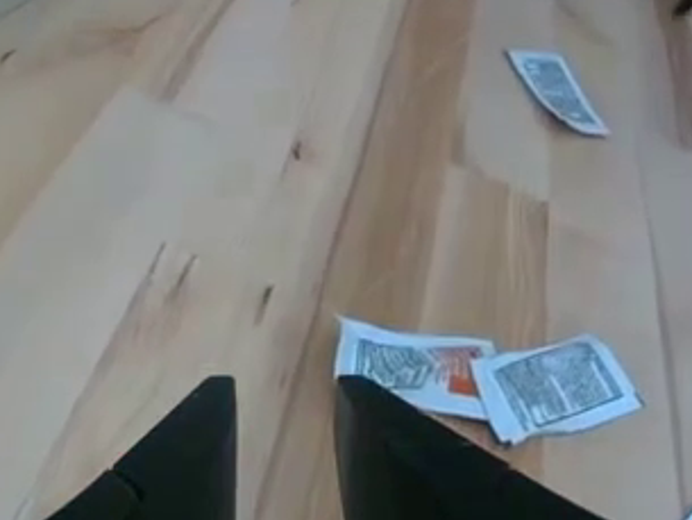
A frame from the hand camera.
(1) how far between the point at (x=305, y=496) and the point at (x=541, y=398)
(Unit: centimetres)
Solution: 8.8 cm.
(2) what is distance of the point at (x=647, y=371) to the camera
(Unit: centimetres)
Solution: 26.8 cm.
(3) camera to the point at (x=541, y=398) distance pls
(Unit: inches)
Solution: 9.5 in.
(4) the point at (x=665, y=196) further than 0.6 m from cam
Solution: No.
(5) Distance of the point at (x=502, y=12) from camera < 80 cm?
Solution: Yes.
